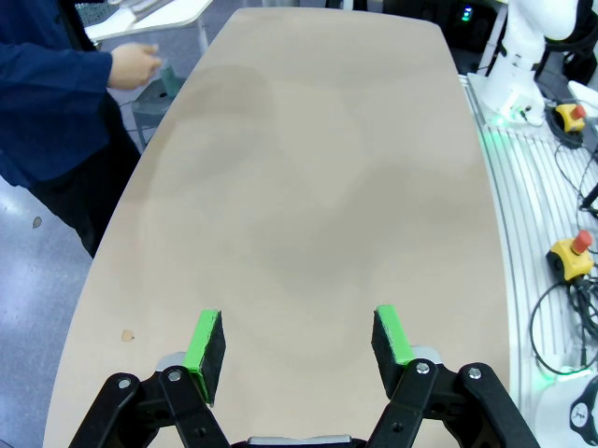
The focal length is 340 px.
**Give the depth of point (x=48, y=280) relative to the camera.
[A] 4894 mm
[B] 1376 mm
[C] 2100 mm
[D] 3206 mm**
B

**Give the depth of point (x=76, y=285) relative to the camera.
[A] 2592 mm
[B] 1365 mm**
B

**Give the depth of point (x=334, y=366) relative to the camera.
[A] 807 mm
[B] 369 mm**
B

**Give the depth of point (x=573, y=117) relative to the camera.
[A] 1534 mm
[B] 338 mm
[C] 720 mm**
C

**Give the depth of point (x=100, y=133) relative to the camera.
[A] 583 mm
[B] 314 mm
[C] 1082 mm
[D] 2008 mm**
A

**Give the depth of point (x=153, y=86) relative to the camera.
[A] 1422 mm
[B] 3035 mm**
A

